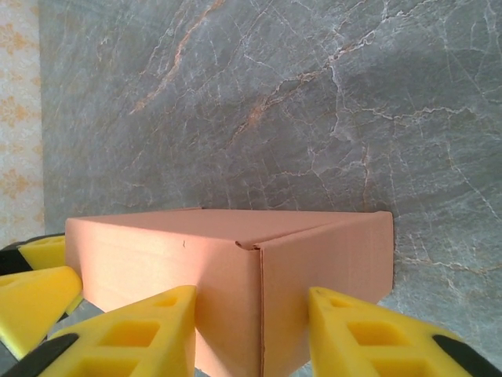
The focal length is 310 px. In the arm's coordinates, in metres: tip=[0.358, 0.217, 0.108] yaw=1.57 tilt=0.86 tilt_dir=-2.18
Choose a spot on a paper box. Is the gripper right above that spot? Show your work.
Paper box: pixel (197, 251)
Going straight down, the gripper lands at: (255, 301)
Error right in the image ≈ -0.013 m
Error up in the image ≈ 0.016 m
Image right, in the arm's axes = (cos(yaw), sin(yaw)) = (cos(1.57), sin(1.57)) = (0.001, 1.000)
Image up, in the arm's axes = (-sin(yaw), cos(yaw)) = (-1.000, 0.001)
Move = error right · image right + error up · image up = -0.013 · (0.001, 1.000) + 0.016 · (-1.000, 0.001) = (-0.016, -0.013) m
New position = tip + move = (0.358, 0.217) + (-0.016, -0.013) = (0.342, 0.204) m
Length of the move = √((-0.016)² + (-0.013)²) = 0.021 m
Lined up (within 0.02 m)? 0.021 ≥ 0.02, so no
